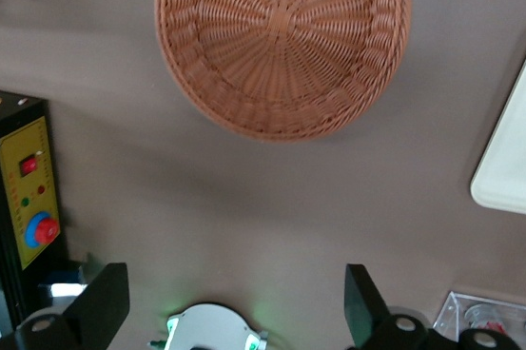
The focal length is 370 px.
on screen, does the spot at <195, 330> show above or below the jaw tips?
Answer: Below
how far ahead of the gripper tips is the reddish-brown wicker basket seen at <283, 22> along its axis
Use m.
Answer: 0.331
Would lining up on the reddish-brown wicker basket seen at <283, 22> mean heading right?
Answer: Yes
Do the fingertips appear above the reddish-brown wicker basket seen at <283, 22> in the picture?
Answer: No
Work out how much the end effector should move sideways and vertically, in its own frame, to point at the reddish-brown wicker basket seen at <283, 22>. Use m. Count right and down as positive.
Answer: [0.035, -0.162]
